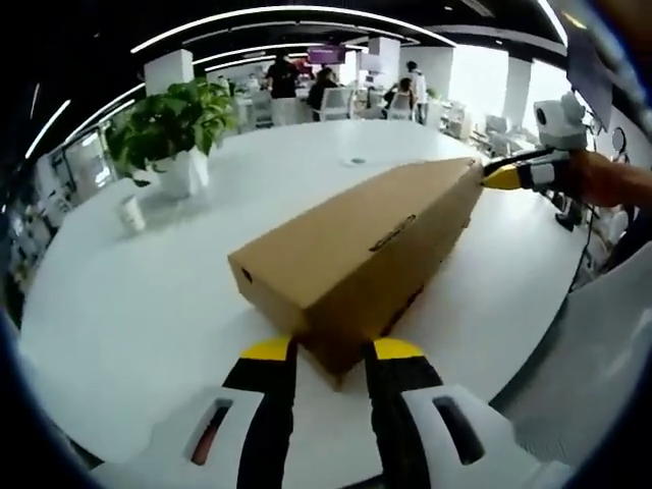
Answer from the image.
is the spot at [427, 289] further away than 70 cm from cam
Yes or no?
No

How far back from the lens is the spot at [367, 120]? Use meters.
About 1.049 m

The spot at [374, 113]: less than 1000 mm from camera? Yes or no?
No

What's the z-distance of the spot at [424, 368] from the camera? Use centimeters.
About 7.4 cm

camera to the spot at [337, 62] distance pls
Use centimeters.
About 251.1 cm

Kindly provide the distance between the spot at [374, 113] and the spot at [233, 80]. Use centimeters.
About 419.0 cm

